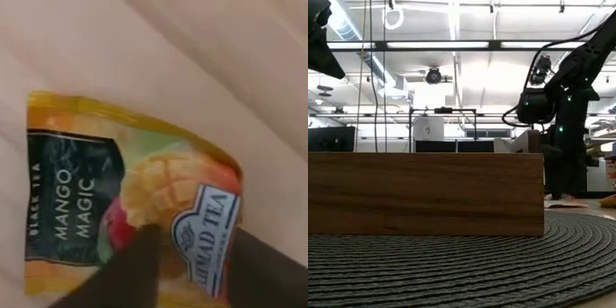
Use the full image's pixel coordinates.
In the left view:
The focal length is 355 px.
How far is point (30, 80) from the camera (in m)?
0.105
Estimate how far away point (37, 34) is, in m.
0.102
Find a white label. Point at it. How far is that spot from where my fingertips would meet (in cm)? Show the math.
Where the fingertips would meet: pixel (193, 240), depth: about 10.9 cm
White label: pixel (198, 227), depth: about 9.2 cm
Ahead = object depth - fingertip depth = 9.2 - 10.9 = -1.7 cm
Right of the fingertips: about 0.0 cm
Down from the fingertips: about -0.6 cm
Distance = sqrt(ahead^2 + right^2 + down^2) = sqrt((-1.7)^2 + 0.0^2 + (-0.6)^2) = 1.8 cm
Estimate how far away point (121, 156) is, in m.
0.092
